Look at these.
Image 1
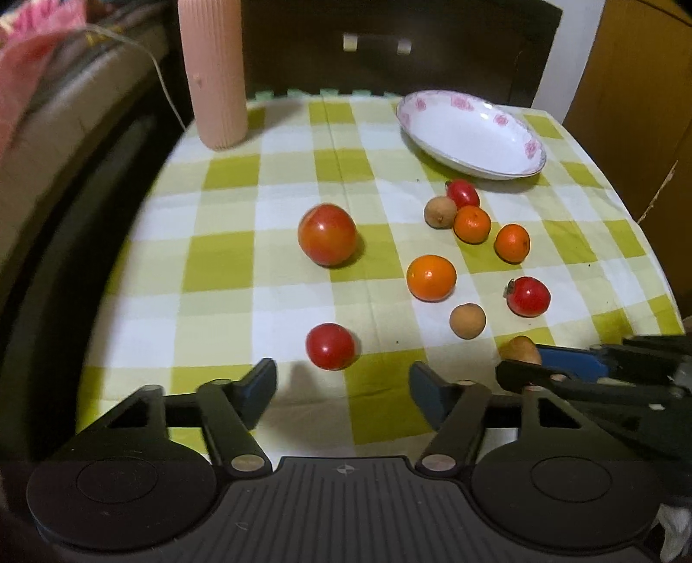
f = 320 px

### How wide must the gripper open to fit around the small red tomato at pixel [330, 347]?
Approx. 3.1 centimeters

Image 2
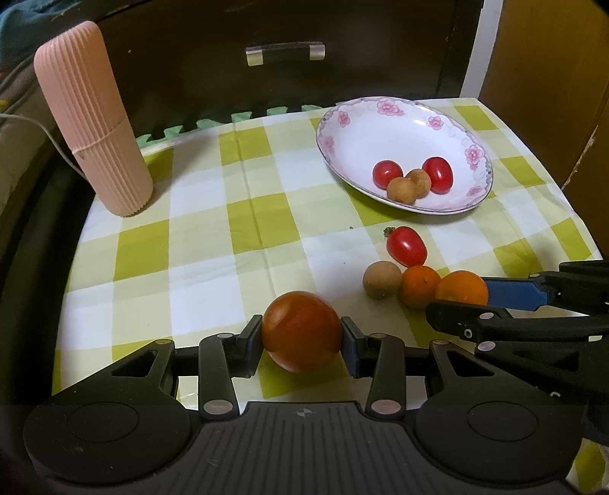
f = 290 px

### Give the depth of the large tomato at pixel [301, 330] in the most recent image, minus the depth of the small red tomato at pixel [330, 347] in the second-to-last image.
-5.4 centimeters

